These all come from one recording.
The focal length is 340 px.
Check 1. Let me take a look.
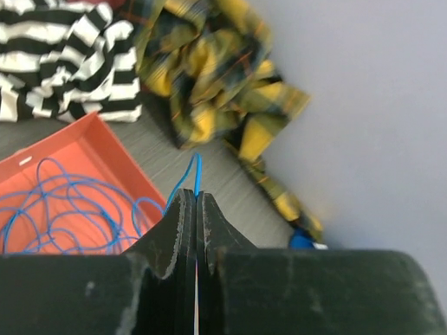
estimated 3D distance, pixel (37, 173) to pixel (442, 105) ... 50.2 cm
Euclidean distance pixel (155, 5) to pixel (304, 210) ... 41.4 cm
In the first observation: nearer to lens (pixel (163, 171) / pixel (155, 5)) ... Pixel (155, 5)
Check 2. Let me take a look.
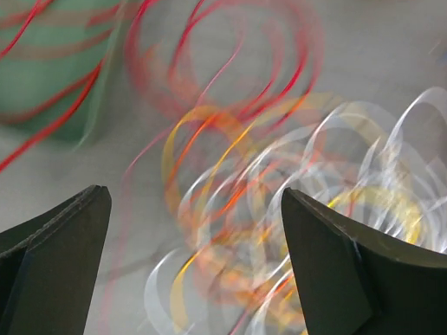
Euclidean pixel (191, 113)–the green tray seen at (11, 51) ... 12.9 cm
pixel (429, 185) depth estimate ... 30.1 cm
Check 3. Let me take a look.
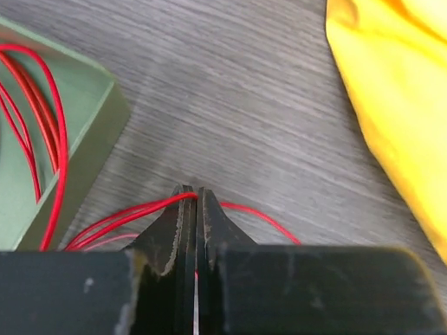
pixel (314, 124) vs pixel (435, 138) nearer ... Pixel (435, 138)
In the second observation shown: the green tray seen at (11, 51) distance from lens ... 21.7 cm
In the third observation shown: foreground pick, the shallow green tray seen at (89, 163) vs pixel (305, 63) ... The shallow green tray seen at (89, 163)
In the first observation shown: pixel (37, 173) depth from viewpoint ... 37.8 cm
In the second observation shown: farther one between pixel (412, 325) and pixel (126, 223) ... Pixel (126, 223)
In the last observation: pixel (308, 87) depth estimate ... 16.7 cm
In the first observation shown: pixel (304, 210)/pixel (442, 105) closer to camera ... Pixel (442, 105)
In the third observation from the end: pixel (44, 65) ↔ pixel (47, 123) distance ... 8.4 cm
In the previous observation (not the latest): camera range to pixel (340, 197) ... 27.0 cm
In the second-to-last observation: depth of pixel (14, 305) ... 7.1 cm
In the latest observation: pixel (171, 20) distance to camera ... 15.8 cm
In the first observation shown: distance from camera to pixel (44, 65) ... 35.9 cm
